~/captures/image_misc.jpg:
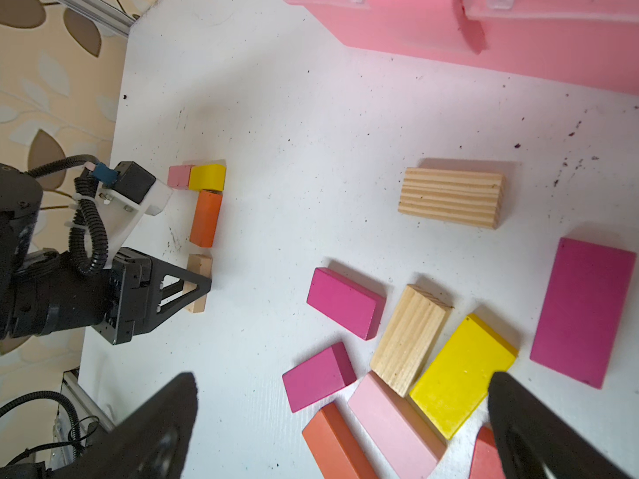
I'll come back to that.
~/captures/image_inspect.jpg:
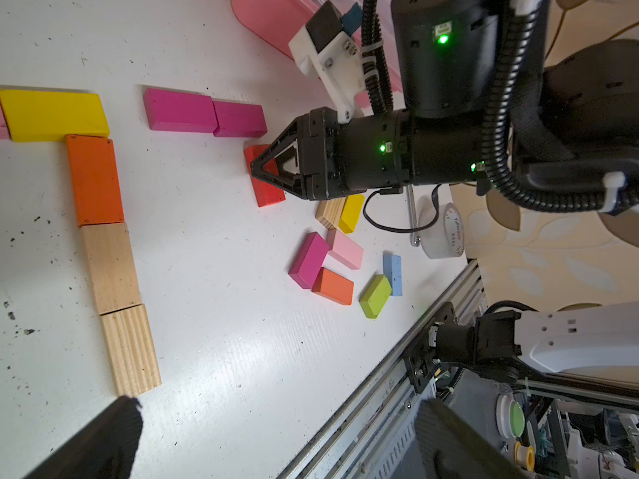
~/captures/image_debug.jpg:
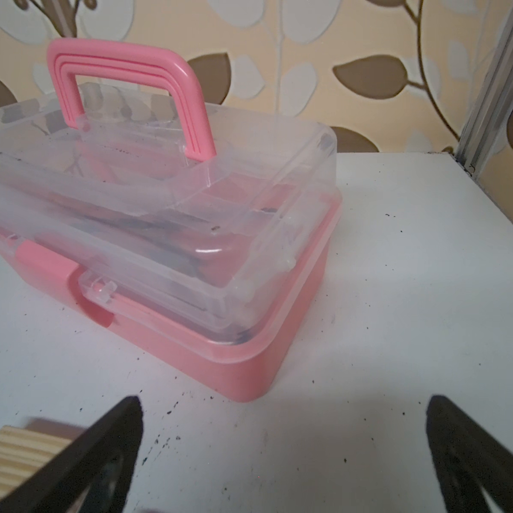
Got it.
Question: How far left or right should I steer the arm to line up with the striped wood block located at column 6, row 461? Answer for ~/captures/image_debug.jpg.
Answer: 15.2 cm to the left

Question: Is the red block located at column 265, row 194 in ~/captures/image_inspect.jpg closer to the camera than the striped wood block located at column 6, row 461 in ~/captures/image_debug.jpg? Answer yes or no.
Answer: No

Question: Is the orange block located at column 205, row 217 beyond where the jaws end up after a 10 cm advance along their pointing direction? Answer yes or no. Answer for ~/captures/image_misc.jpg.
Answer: Yes

